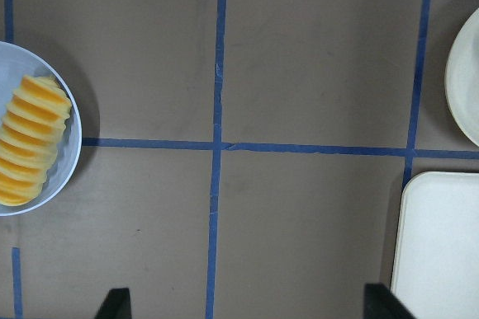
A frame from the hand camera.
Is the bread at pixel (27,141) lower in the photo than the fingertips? no
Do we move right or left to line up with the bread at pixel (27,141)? left
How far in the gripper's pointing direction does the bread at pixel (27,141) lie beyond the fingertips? approximately 266 millimeters
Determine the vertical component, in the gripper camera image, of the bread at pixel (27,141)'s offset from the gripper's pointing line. up by 45 millimeters
